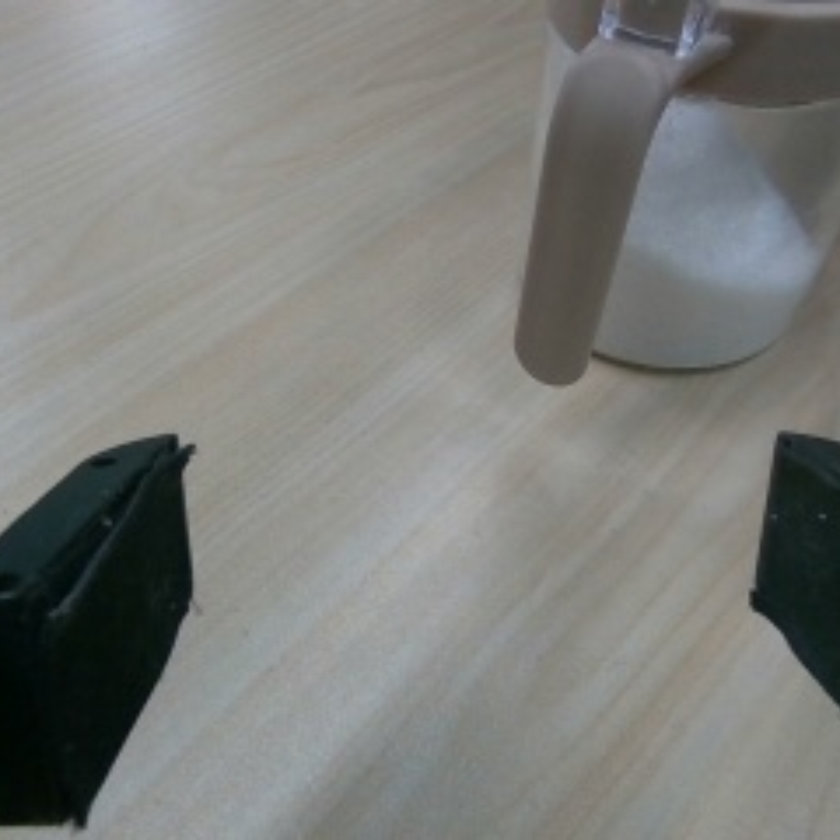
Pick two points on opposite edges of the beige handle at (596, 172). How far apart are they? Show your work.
Physical span ≈ 6.5 cm
Edge pixels: (518, 350), (653, 47)
Span in the image = sqrt((653 - 518)^2 + (350 - 47)^2) = 332 px
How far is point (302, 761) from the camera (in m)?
0.140
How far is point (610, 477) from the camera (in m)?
0.182
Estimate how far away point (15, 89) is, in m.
0.308
